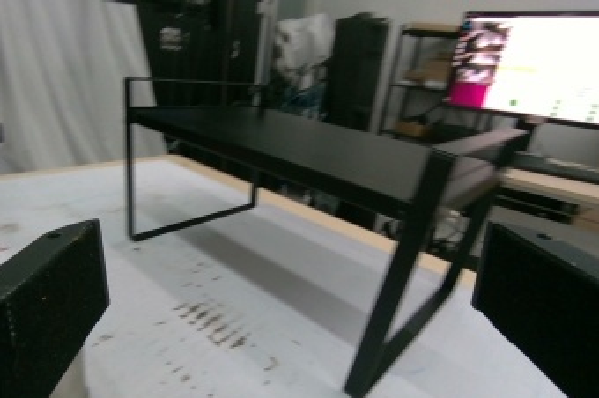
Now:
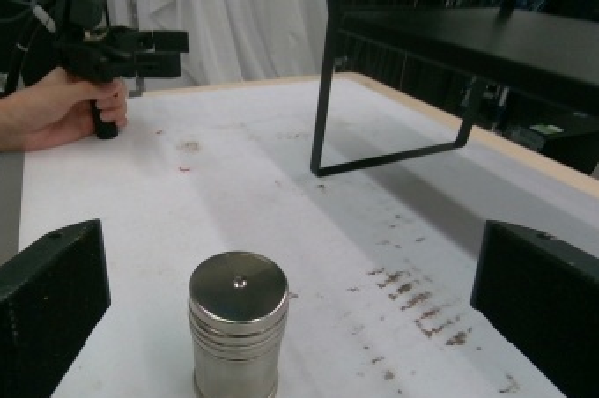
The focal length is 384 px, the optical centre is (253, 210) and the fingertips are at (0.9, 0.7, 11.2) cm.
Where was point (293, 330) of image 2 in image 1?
[106, 363]
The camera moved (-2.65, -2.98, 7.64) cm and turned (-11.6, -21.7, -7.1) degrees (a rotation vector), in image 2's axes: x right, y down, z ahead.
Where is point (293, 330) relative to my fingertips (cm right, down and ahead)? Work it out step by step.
In image 1: (106, 363)
Lens distortion: small
Without the rotation = (106, 363) rotated by (11.6, 21.7, 7.1) degrees = (251, 262)
Disparity in y = 262 - 330 = -68 px
Pixels from centre = 262 - 210 = 52 px
Depth = (focal length * move down - pixels from centre * move ahead) / disparity = (384 * (-2.98) - 52 * 7.64) / (-68) = (-1144.32 - 397.28) / (-68) = -1541.6 / (-68) = 22.7 cm
Right of the camera = (x - centre x) * depth / focal length = (293 - 253) * 22.7 / 384 = 2.4 cm
Down from the camera = (y - centre y) * depth / focal length = (330 - 210) * 22.7 / 384 = 7.1 cm
Offset = (right, down, depth) - fingertips = (2.4, 7.1, 22.7) - (0.9, 0.7, 11.2) = (1.5, 6.4, 11.5) cm
Would the fingertips close on that exact spot? no
